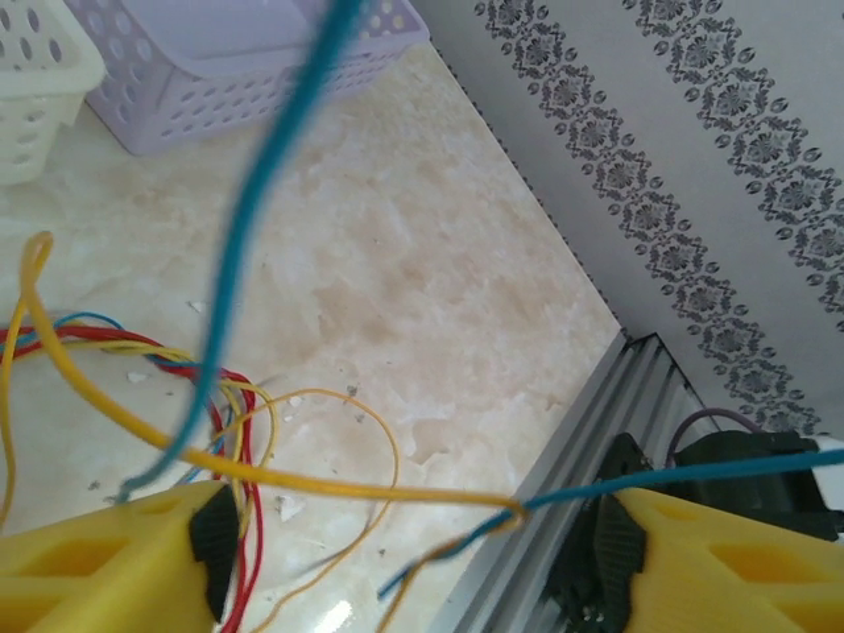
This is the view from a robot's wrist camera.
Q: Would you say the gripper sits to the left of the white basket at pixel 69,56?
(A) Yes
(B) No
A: (B)
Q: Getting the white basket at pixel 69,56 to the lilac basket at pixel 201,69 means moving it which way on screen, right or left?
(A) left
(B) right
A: (B)
